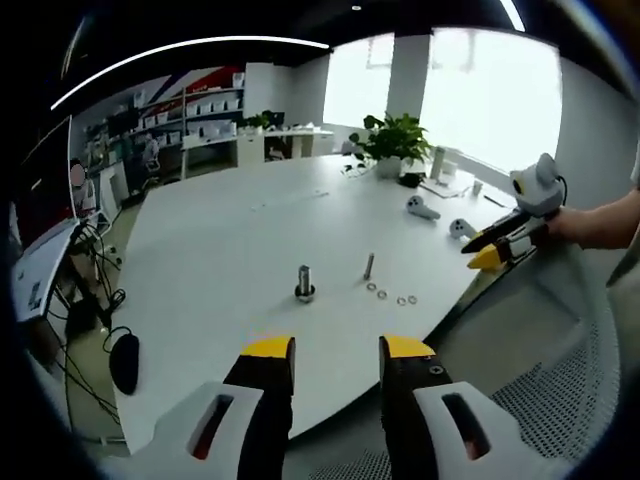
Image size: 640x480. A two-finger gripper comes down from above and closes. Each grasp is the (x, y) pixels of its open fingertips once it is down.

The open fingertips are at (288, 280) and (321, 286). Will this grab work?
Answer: Yes

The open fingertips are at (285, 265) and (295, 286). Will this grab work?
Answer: No

